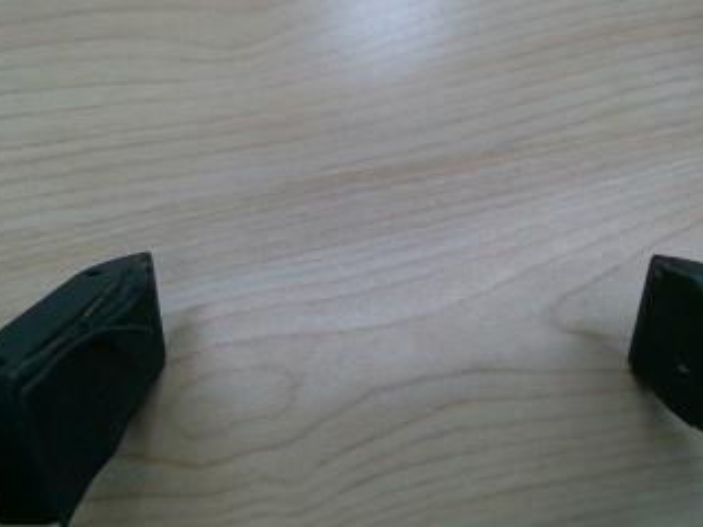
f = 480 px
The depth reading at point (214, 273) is 10.2 cm.
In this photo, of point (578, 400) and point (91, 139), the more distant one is point (91, 139).
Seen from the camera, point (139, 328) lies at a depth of 7.4 cm.
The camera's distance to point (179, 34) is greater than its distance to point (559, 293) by 3.0 cm.
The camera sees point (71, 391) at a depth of 6.0 cm.
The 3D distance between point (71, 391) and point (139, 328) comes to 1.6 cm.
